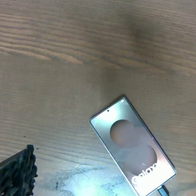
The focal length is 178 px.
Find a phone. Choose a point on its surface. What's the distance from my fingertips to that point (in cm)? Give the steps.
Where the fingertips would meet: at (121, 160), depth ≈ 9.5 cm
Phone: at (131, 147), depth ≈ 30.7 cm
Ahead = object depth - fingertip depth = 30.7 - 9.5 = 21.2 cm
Right of the fingertips ≈ 1.6 cm
Down from the fingertips ≈ 5.1 cm
Straight-line distance = √(ahead² + right² + down²) = √(21.2² + 1.6² + 5.1²) = 21.9 cm
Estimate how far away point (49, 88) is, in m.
0.324
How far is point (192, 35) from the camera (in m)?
0.357
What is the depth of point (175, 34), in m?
0.355
